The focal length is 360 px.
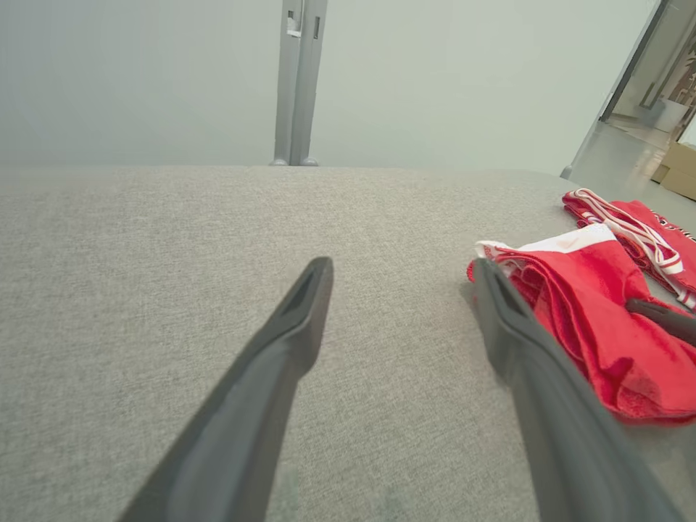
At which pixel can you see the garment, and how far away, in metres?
(579,305), 0.210 metres

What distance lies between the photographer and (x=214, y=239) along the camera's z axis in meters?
0.277

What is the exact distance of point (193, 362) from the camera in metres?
0.196

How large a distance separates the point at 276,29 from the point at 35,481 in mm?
644

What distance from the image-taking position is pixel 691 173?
79.71 inches

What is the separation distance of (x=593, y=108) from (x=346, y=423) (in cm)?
127.9

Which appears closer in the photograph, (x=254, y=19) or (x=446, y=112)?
(x=254, y=19)

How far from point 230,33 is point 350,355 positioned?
57.8 cm

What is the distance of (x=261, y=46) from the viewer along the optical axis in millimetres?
594

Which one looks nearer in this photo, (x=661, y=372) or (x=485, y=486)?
(x=485, y=486)

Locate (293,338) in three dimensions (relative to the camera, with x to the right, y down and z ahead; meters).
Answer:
(-0.011, 0.017, 0.079)

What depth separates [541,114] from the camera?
3.104ft

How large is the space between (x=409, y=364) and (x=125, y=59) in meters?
0.607

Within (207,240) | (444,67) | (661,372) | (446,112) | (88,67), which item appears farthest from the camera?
(446,112)

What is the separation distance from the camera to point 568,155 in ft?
3.642

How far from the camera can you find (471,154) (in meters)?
0.932

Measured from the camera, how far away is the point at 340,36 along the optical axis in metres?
0.635

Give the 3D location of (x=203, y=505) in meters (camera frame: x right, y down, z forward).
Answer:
(-0.022, 0.037, 0.057)
